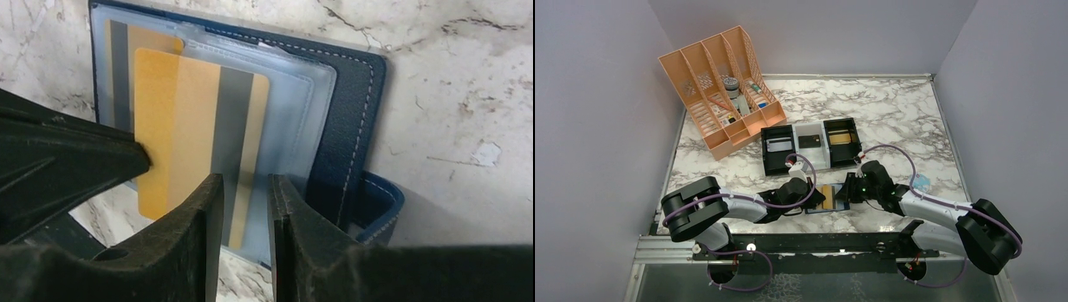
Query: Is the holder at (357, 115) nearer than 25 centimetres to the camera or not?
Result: yes
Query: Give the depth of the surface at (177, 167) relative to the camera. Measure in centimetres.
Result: 16.9 centimetres
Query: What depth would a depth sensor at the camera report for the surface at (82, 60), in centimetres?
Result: 22.2 centimetres
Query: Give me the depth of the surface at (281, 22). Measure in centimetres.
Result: 13.9 centimetres
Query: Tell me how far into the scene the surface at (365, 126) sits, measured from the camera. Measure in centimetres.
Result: 12.7 centimetres
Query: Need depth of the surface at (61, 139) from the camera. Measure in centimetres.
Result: 14.6 centimetres
